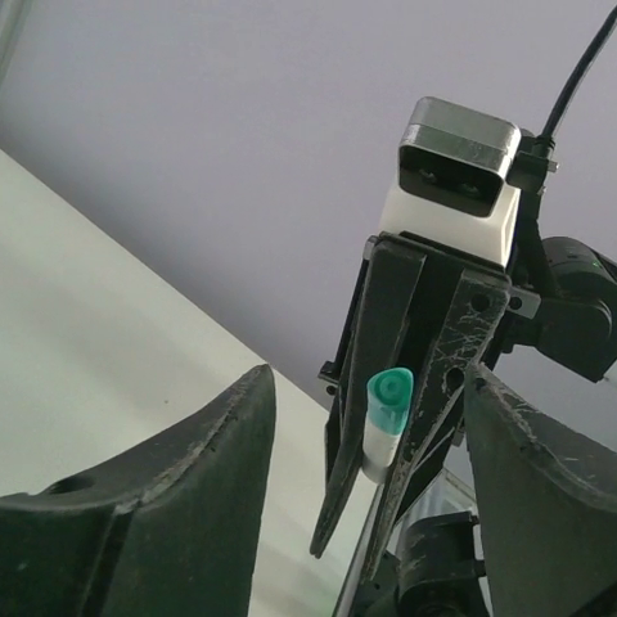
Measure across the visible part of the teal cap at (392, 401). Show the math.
Physical size: about 1.3 cm
Edges: (368, 401), (410, 401)
Size in pixels = 410 - 368 = 42 px
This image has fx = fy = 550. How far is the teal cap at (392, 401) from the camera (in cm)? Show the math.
Distance from the camera = focal length * physical size / size in pixels = 550 * 1.3 / 42 = 17.0 cm
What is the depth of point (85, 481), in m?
0.075
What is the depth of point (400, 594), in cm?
43.5
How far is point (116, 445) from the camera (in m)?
0.485
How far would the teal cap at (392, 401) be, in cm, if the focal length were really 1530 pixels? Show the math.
Distance from the camera = focal length * physical size / size in pixels = 1530 * 1.3 / 42 = 47.4 cm
